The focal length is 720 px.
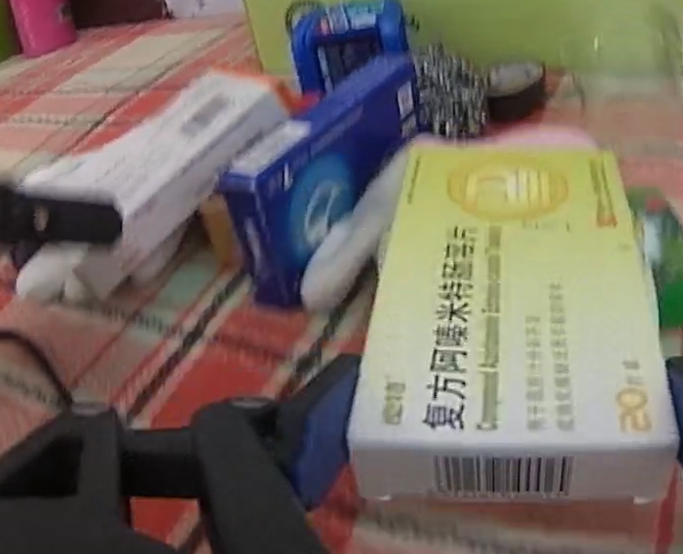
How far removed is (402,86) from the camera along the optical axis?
29.8cm

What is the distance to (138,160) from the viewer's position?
0.998 ft

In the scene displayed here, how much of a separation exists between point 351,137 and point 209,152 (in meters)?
0.061

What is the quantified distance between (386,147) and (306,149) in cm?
5.1

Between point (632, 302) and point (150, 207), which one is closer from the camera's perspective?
point (632, 302)

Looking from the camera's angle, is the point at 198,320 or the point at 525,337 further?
the point at 198,320

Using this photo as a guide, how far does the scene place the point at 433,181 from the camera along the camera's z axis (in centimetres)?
16.7

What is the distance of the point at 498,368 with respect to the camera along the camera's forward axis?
125mm

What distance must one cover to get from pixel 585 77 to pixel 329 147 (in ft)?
0.626

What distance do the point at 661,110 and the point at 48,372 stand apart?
1.020 feet

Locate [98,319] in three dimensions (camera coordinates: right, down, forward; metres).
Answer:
(-0.101, 0.019, 0.290)

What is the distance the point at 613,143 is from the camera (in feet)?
1.052

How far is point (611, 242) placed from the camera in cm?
14.3

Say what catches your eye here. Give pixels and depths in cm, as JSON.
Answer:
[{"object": "yellow medicine box", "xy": [519, 303], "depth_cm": 13.5}, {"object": "black tape roll", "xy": [514, 84], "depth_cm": 34.9}, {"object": "steel scrubber", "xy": [451, 93], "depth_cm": 32.6}, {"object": "green packet", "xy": [675, 264], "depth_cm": 21.4}]

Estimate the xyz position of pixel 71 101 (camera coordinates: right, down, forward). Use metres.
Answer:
(-0.213, -0.126, 0.520)

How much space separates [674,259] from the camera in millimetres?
216

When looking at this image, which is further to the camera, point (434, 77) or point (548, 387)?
point (434, 77)

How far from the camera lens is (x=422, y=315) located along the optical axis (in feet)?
0.451
